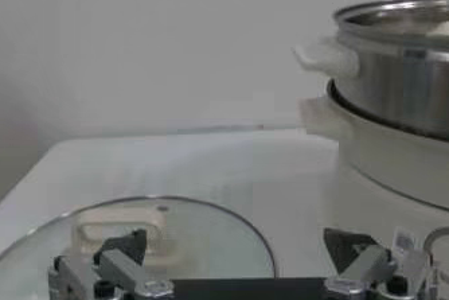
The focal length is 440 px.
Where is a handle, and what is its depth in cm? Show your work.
Pixel: (324, 57)
Endpoints: (296, 57), (358, 57)
Size in pixels = 358 - 296 = 62 px
True size ≈ 5.2 cm
Depth = focal length · true size / size in pixels = 440 · 5.2 / 62 = 36.9 cm
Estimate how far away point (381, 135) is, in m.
0.349
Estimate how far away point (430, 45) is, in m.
0.297
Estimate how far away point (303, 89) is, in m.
0.721
